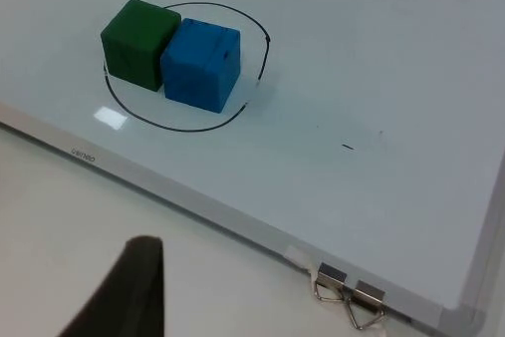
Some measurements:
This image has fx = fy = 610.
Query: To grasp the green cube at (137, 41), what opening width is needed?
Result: roughly 5.4 cm
